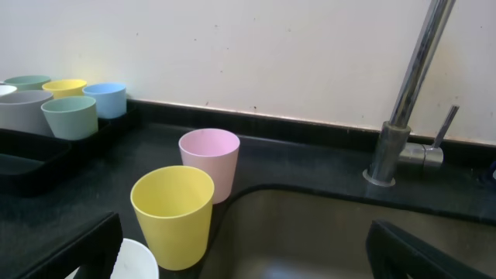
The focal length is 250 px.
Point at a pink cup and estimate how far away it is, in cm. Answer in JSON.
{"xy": [210, 163], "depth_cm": 29.9}
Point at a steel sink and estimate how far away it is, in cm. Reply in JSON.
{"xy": [310, 233], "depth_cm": 30.4}
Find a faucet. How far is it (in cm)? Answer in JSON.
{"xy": [407, 101], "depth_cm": 33.4}
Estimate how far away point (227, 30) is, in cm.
44.1
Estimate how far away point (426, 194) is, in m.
0.362
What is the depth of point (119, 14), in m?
0.467
